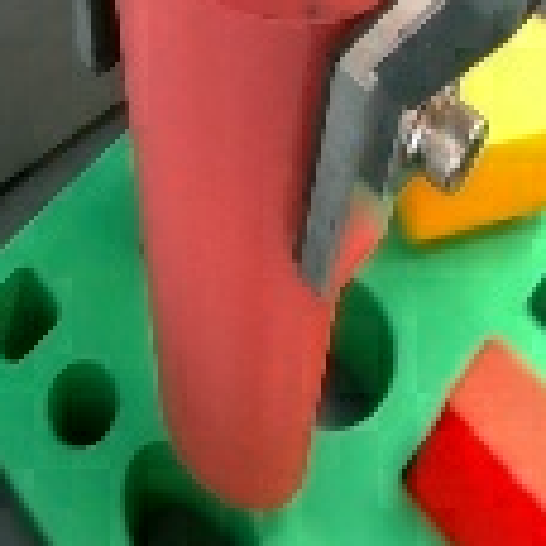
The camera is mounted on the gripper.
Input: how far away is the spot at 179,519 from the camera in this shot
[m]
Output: Depth: 0.302 m.
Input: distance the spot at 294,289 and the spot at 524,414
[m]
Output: It comes to 0.091 m.
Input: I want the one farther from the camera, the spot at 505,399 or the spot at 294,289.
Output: The spot at 505,399, it's more distant.
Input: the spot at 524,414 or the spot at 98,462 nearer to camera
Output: Looks like the spot at 524,414.
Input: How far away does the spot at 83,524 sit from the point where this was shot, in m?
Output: Somewhere near 0.248 m.
